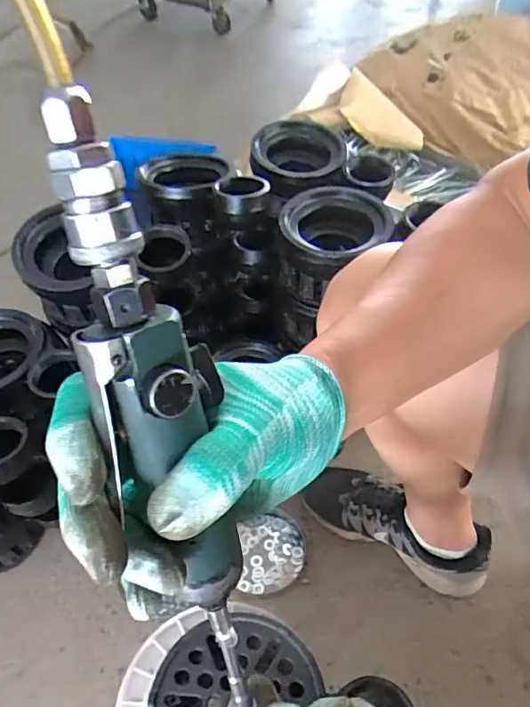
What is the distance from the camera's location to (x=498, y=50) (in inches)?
48.90

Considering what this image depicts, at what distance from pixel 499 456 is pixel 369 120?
1086mm

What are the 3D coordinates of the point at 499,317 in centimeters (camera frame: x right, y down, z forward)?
(15.6, -2.3, 33.8)

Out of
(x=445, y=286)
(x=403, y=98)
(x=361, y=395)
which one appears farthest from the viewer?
(x=403, y=98)

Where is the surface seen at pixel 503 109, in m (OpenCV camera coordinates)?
(0.551, -0.552, 1.225)

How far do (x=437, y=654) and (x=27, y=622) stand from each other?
1.891ft

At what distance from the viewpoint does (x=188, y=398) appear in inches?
7.41

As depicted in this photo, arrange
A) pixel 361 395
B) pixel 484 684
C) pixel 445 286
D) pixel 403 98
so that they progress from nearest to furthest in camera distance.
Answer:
pixel 361 395
pixel 445 286
pixel 484 684
pixel 403 98

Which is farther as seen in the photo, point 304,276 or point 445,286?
point 304,276

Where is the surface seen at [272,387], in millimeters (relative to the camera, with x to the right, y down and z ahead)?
(4, 17, 235)

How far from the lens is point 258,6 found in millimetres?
2171

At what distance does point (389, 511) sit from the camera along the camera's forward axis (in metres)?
0.679

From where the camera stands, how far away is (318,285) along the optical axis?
0.673 metres

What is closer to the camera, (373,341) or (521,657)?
(373,341)

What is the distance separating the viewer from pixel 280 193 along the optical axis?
768 mm

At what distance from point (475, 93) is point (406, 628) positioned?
3.767ft

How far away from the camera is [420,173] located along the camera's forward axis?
4.287 feet

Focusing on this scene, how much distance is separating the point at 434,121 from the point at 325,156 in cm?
71.1

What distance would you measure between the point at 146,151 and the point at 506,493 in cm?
107.8

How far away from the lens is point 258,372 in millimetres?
244

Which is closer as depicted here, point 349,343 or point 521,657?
point 349,343

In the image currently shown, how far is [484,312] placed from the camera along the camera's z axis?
12.98 inches

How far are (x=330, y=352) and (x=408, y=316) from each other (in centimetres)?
6.0
